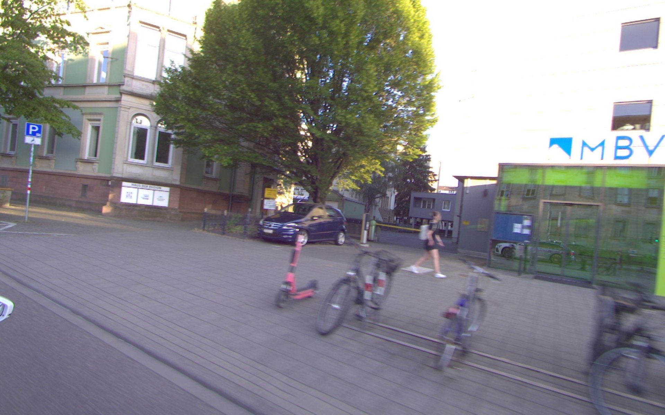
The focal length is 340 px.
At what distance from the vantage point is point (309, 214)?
41.4ft

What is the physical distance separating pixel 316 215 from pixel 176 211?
7.93 m

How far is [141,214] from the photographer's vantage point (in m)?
16.3

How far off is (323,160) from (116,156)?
31.8ft

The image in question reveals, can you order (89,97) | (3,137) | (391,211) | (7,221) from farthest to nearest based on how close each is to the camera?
1. (391,211)
2. (3,137)
3. (89,97)
4. (7,221)

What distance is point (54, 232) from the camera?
1031cm

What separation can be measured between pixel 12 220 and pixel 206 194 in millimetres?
9392

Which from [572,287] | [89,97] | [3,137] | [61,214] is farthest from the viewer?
[3,137]

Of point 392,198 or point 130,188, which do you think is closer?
point 130,188

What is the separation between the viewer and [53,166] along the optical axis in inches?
740

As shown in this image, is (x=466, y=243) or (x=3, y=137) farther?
(x=3, y=137)

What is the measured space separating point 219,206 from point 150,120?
6.64m

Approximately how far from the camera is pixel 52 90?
750 inches

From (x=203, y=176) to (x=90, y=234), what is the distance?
394 inches

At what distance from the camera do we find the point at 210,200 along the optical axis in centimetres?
2090

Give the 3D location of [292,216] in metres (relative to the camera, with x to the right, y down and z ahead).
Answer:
(-1.50, 0.00, 12.35)

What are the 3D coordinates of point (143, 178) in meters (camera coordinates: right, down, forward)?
(-9.25, -1.81, 16.55)

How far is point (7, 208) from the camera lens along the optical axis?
15.2m

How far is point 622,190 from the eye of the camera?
443 inches

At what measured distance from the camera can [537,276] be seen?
38.5 feet

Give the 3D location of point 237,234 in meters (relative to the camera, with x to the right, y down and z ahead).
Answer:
(-3.74, 0.65, 13.26)

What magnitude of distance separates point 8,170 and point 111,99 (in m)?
8.59

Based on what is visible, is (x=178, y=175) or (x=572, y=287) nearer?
(x=572, y=287)
